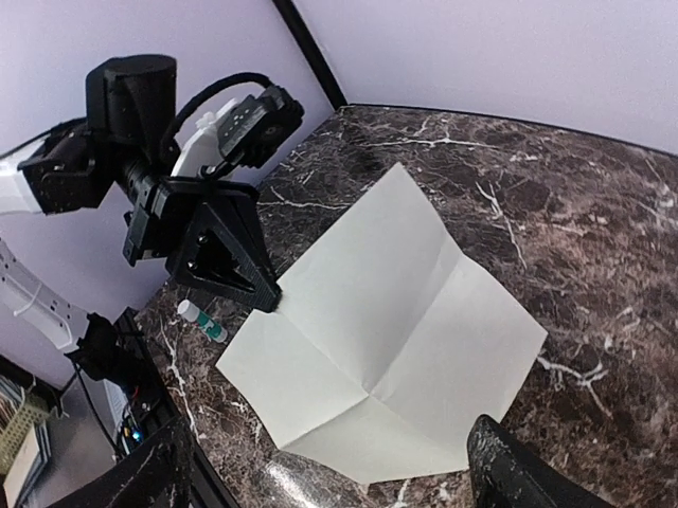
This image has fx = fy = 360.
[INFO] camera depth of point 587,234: 36.2 centimetres
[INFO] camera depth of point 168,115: 24.3 centimetres
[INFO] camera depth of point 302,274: 21.2 centimetres
